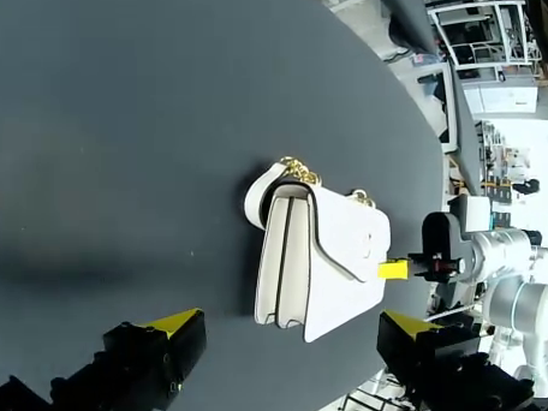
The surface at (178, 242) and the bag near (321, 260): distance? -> 4.7 inches
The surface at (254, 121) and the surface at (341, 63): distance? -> 8.3 inches
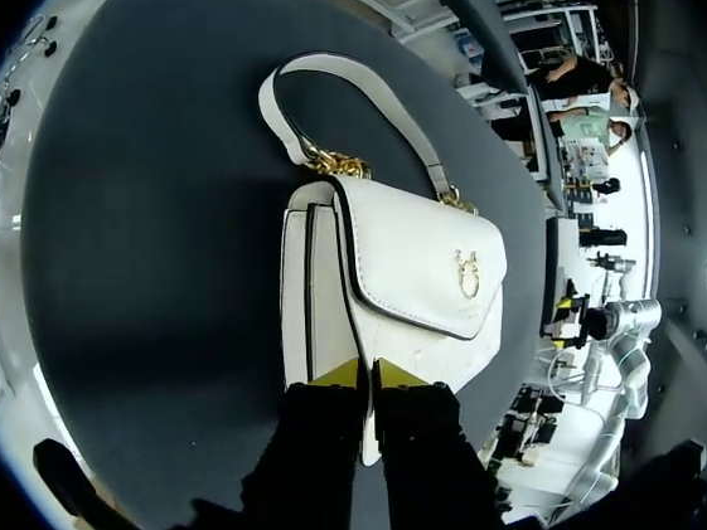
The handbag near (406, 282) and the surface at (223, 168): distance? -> 4.1 inches
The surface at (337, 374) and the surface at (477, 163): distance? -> 13.1 inches
